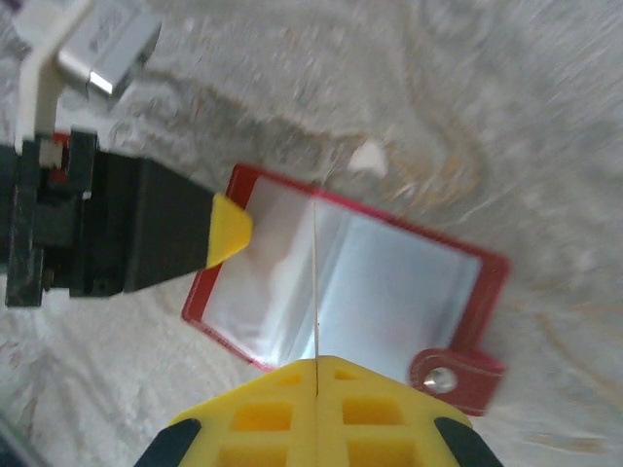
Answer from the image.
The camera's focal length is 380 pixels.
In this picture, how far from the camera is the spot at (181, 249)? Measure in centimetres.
16.9 cm
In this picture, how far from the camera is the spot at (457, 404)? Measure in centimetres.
14.3 cm
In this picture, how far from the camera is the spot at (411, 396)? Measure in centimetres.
7.1 cm
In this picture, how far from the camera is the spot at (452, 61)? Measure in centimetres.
18.1 cm
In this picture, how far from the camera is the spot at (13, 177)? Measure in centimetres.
13.9 cm
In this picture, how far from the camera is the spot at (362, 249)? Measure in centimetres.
18.6 cm
